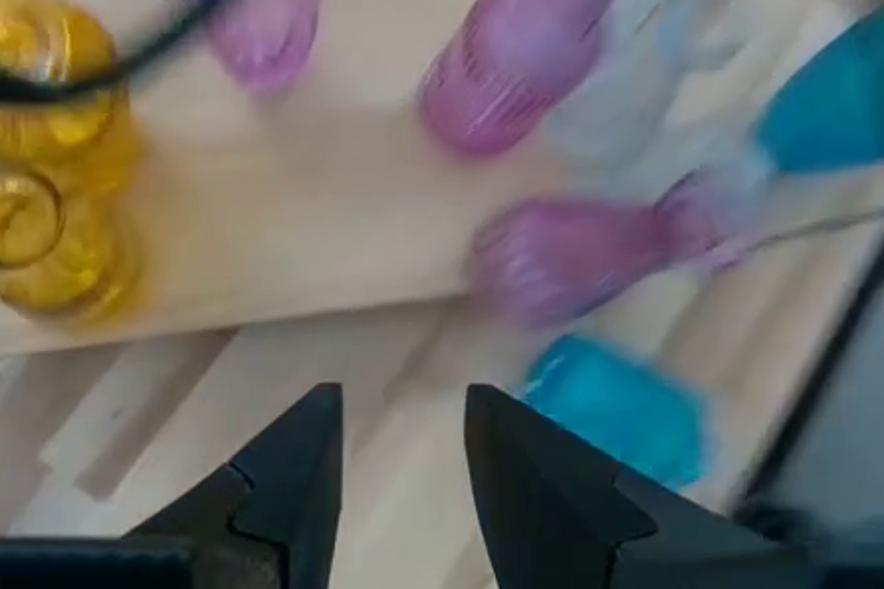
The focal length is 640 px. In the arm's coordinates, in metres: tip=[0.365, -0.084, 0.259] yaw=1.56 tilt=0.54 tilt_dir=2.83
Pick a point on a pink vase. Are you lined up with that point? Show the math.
Pink vase: pixel (516, 60)
Spot straight below the gripper: (293, 411)
Gap right in the picture: about 0.082 m
Gap up in the picture: about 0.148 m
Picture right, in the arm's axes = (cos(yaw), sin(yaw)) = (cos(1.56), sin(1.56)) = (0.011, 1.000)
Picture up, in the arm's axes = (-sin(yaw), cos(yaw)) = (-1.000, 0.011)
Move = gap right * picture right + gap up * picture up = 0.082 * (0.011, 1.000) + 0.148 * (-1.000, 0.011) = (-0.147, 0.084) m
Goal = tip + move = (0.365, -0.084) + (-0.147, 0.084) = (0.218, 0.000) m
Length of the move = sqrt((-0.147)^2 + 0.084^2) = 0.169 m
Lined up (within 0.02 m)? 0.169 >= 0.02, so no
